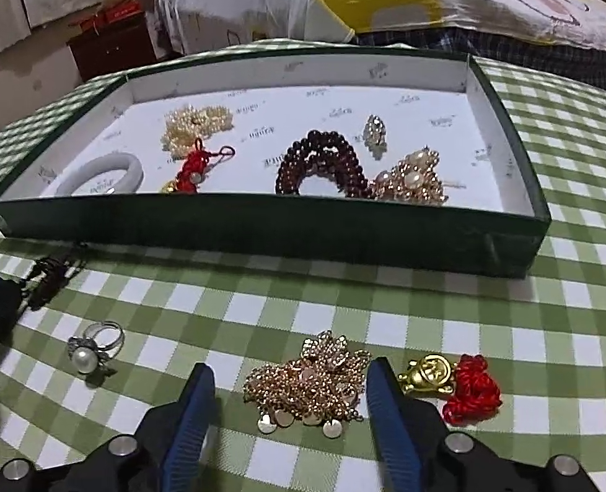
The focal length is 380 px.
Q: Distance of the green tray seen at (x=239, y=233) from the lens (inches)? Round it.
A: Around 6 in.
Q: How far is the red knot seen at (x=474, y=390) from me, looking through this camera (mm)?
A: Around 108 mm.
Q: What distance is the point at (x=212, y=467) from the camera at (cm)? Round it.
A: Around 11 cm.
